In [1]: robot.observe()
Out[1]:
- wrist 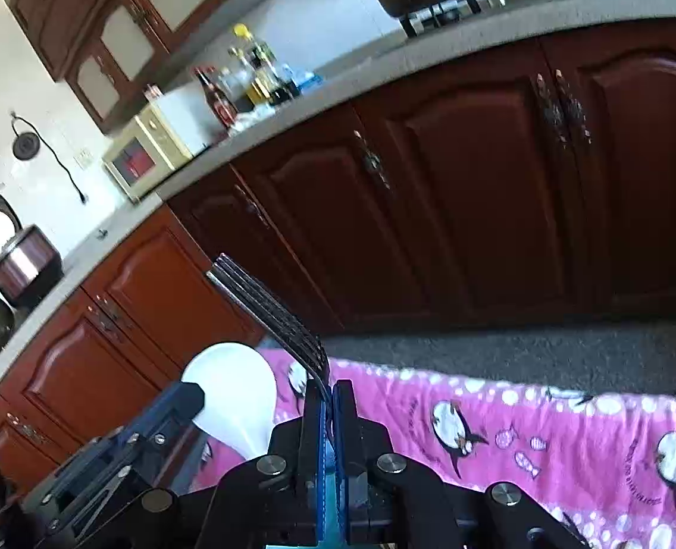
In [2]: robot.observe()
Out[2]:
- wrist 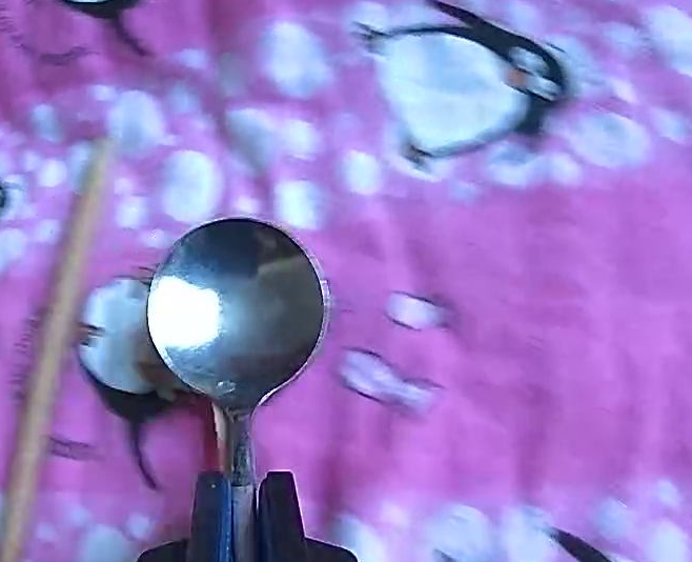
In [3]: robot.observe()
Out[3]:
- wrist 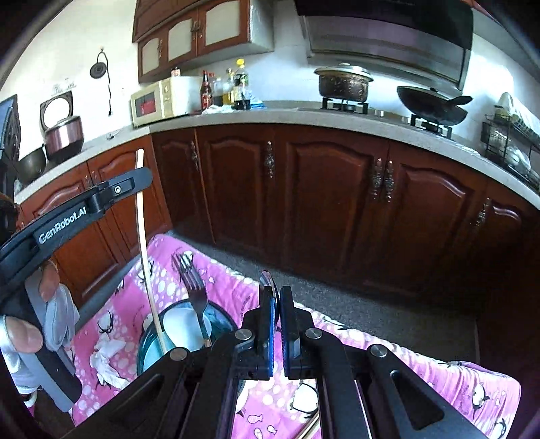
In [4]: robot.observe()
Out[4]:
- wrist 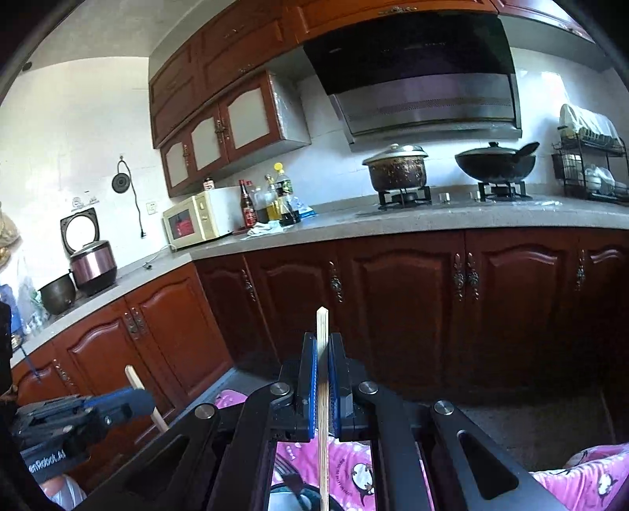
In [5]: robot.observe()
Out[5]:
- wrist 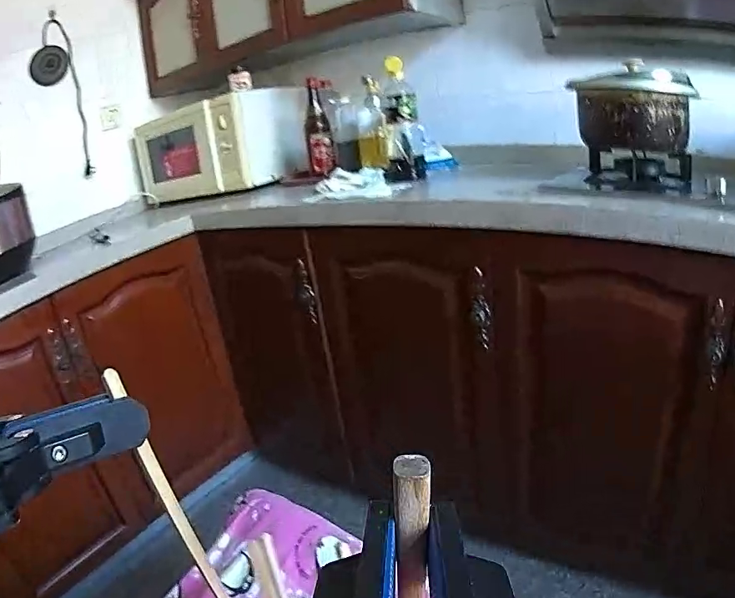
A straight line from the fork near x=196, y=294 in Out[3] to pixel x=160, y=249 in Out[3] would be 11.0 inches long.
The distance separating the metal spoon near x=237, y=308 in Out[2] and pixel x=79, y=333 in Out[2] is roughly 2.3 inches.
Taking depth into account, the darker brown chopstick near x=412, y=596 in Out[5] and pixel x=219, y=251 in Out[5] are 48.5 inches apart.
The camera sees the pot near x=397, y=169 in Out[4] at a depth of 28.8 inches.
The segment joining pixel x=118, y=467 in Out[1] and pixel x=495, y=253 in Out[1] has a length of 33.5 inches.
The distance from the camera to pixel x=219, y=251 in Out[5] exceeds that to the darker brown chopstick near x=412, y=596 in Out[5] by 45.5 inches.
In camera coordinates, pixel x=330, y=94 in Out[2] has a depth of 7.2 inches.
